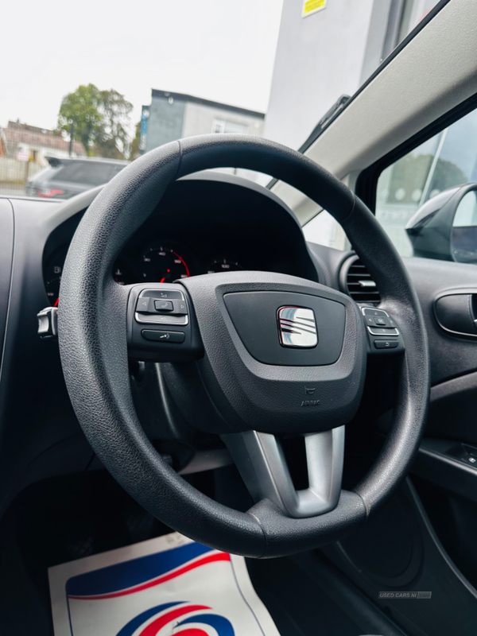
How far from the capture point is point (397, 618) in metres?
1.01

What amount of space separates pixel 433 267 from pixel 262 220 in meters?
0.47

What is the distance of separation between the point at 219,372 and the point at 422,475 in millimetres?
630

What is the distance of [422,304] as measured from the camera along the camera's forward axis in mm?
1142

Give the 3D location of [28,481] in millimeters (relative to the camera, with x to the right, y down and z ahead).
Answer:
(-466, 362, 1016)

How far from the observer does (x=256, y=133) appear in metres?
0.76

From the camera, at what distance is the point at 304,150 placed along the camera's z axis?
5.00 ft

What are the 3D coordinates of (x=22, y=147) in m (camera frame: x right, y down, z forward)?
(-0.78, -0.62, 1.66)

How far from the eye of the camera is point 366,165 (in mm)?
1430

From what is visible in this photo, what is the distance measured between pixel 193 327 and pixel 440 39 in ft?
2.98

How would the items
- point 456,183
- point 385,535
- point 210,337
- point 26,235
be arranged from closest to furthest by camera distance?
point 210,337 < point 26,235 < point 385,535 < point 456,183

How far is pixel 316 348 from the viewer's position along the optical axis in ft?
2.30

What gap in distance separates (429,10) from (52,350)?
1.14m

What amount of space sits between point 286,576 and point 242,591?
0.42 ft

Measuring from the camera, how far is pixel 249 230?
1.12 meters

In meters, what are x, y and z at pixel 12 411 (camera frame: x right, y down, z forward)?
(-0.44, 0.18, 0.88)

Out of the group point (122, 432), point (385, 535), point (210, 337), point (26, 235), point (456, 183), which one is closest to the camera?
point (122, 432)

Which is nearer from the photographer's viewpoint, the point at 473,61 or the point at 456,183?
the point at 473,61

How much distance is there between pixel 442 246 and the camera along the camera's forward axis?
145cm

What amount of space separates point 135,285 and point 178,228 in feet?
1.61

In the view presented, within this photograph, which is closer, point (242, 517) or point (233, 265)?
point (242, 517)

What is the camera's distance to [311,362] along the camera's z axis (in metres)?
0.69
